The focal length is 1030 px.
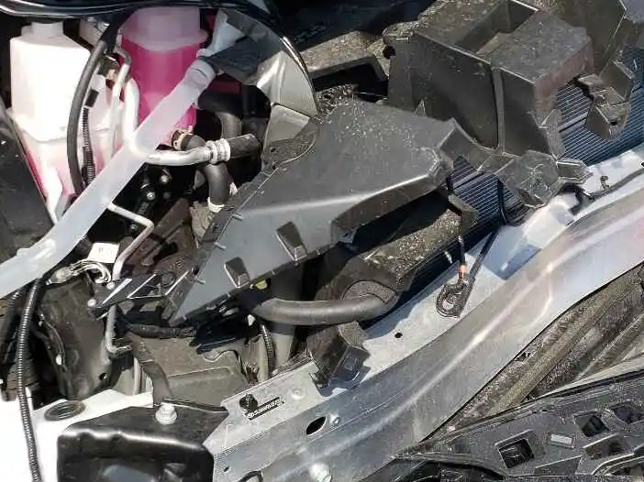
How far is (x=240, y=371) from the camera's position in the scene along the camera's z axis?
67.7 inches

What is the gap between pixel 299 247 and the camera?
150 centimetres

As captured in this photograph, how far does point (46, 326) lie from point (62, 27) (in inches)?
18.6

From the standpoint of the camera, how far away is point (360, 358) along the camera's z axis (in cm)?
158

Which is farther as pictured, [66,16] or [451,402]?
[451,402]

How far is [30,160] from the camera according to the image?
1.61 meters

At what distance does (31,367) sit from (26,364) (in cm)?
14

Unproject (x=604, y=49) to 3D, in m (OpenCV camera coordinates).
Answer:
(0.46, -0.31, 1.66)

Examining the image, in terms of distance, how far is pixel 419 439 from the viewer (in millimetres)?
1724

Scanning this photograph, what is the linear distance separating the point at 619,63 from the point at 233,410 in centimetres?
83

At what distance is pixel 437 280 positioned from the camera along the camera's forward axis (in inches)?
71.3

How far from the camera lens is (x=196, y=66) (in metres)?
1.56

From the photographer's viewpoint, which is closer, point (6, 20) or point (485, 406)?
point (6, 20)

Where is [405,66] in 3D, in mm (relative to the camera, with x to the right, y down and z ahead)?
(132, -278, 1626)

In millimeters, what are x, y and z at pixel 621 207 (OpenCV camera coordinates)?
(577, -65, 1972)

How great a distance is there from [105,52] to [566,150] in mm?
880

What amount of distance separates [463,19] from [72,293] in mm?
755

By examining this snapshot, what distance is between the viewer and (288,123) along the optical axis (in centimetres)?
159

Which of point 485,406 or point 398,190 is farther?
point 485,406

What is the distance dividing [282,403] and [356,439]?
132 mm

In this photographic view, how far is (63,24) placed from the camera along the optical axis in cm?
160
